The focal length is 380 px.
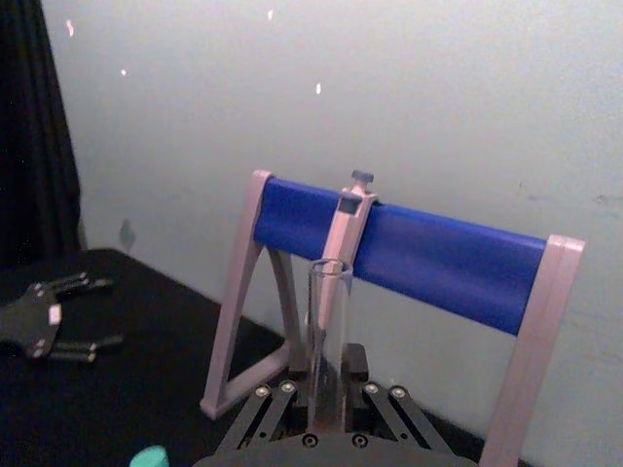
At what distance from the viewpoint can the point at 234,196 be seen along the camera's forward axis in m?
0.59

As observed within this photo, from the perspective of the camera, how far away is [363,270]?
32.7cm

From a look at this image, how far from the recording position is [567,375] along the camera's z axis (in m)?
0.36

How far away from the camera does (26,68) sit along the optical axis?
78.5cm

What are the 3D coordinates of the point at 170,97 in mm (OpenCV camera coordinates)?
(-227, -224, 626)

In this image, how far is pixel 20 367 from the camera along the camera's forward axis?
0.48 meters

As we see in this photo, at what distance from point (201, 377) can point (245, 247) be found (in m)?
0.21

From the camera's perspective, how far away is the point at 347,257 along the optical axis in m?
0.32

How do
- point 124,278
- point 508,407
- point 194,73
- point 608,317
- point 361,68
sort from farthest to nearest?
point 124,278, point 194,73, point 361,68, point 608,317, point 508,407

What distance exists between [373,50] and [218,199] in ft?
1.09

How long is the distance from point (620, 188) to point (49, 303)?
1.706ft

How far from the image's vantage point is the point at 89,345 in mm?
353

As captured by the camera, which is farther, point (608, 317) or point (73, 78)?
point (73, 78)

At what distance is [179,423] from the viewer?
1.377 ft

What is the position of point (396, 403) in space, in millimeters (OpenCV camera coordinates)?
(30, 58, 131)

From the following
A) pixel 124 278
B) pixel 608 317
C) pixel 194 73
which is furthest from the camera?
pixel 124 278

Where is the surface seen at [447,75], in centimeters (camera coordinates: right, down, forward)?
(13.2, -15.2, 36.5)

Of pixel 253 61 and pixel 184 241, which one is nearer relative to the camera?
pixel 253 61

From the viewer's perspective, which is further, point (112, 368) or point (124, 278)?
point (124, 278)

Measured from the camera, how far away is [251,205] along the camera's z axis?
0.40 m

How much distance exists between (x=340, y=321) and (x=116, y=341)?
31.0 centimetres

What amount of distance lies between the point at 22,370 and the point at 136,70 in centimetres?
49.6

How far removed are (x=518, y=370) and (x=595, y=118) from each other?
0.21 meters
